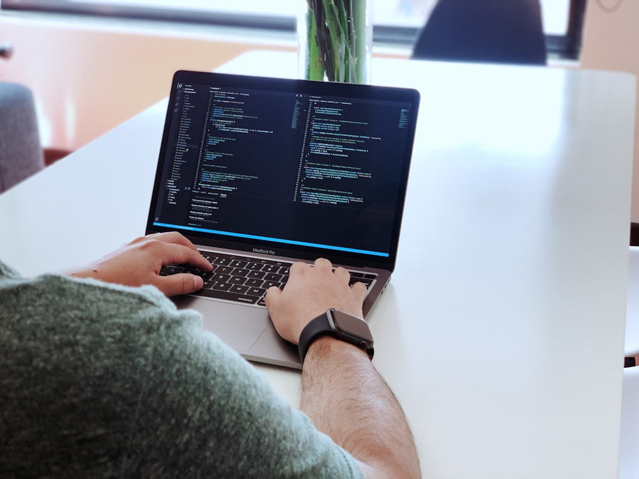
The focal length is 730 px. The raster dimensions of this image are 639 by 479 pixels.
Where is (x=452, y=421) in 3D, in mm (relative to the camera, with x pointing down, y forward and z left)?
(181, 725, -132)

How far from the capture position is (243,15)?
3.22 m

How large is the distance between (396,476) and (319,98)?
0.59m

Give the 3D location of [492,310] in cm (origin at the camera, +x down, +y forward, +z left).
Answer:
(9, 91, -22)

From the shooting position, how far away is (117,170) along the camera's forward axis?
1347 millimetres

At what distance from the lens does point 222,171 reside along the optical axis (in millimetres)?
1050

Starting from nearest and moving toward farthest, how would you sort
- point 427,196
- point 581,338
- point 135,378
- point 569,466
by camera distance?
point 135,378, point 569,466, point 581,338, point 427,196

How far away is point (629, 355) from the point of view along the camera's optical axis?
4.19 ft

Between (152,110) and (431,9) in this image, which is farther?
(431,9)

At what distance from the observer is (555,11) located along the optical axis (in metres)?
2.93

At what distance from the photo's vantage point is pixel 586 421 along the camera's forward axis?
2.34ft

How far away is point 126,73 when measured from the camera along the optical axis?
3.28 meters

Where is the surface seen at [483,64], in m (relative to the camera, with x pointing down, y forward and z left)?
(-0.48, 2.02, -0.45)

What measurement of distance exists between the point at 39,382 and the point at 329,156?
0.63 metres

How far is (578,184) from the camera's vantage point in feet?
4.18

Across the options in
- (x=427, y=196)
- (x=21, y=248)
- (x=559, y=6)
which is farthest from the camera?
(x=559, y=6)

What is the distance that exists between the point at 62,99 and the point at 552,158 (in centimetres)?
264

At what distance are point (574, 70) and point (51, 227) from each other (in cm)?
146

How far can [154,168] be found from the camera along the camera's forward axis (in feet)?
4.45

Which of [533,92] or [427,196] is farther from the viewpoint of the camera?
[533,92]

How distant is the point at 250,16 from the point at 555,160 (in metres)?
2.15

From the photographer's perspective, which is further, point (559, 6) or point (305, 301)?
point (559, 6)

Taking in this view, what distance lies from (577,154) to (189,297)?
2.79ft
